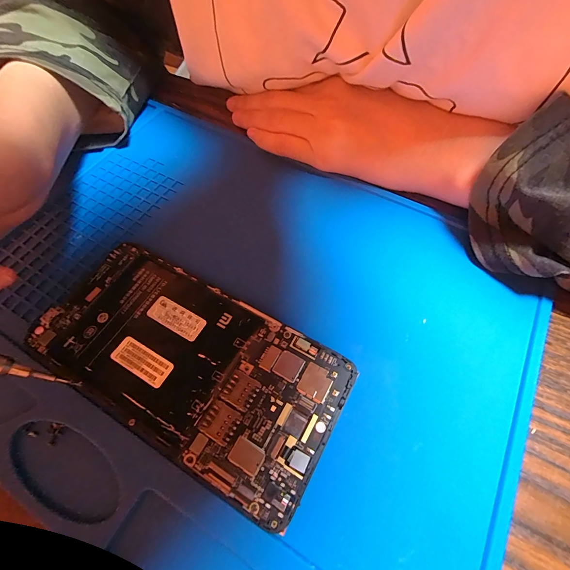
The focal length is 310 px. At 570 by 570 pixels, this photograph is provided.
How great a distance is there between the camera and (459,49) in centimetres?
13.8

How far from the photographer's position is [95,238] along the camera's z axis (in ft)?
0.61

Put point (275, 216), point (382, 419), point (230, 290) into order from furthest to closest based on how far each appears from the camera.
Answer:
point (275, 216)
point (230, 290)
point (382, 419)

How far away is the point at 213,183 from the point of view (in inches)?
8.14

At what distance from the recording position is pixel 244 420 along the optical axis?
13.0 centimetres

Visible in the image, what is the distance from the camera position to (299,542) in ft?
0.38

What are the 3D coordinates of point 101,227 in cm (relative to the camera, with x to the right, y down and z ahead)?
(-11.3, -3.5, 19.0)

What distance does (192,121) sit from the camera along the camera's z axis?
236 mm

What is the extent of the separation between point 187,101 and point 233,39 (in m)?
0.09

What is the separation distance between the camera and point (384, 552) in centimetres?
11.5

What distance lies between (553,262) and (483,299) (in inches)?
1.33

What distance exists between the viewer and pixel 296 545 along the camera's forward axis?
115mm

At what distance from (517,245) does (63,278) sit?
0.24m

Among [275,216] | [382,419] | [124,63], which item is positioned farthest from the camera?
[124,63]

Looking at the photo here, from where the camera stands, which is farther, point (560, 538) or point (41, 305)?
point (41, 305)

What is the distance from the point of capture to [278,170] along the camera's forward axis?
0.689 ft

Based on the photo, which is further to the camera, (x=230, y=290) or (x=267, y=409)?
(x=230, y=290)

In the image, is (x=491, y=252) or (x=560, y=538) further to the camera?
(x=491, y=252)

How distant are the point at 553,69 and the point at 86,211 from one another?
25.3 centimetres

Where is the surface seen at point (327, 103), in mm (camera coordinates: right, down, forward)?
(26, -111, 189)

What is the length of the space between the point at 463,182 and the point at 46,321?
0.754 feet

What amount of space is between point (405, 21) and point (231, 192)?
12.4 cm

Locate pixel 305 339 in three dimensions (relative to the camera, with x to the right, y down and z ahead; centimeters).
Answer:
(1.0, 2.6, 14.7)
